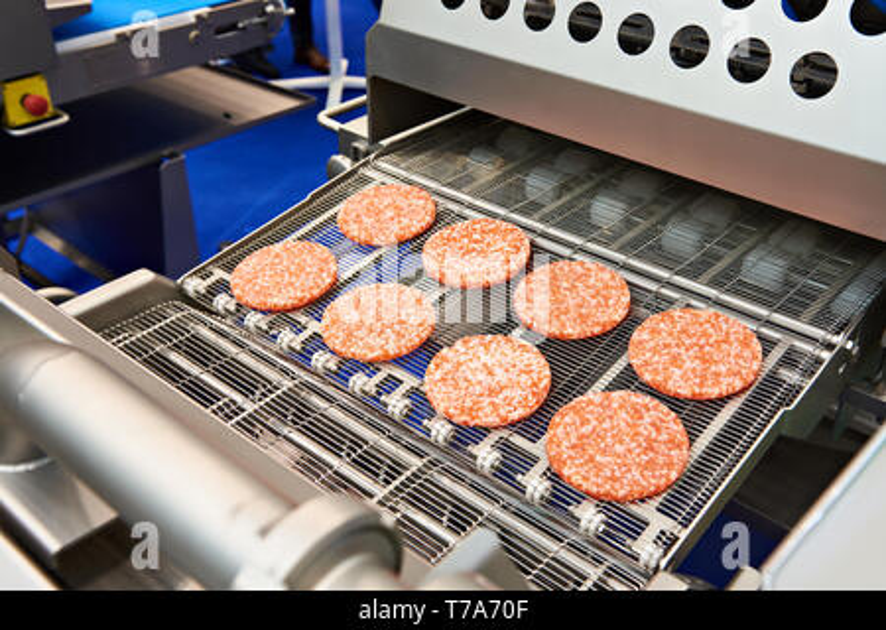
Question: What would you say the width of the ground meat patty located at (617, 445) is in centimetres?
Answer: Around 10.5 centimetres.

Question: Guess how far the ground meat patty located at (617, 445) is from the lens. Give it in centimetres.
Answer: Around 88.3 centimetres.

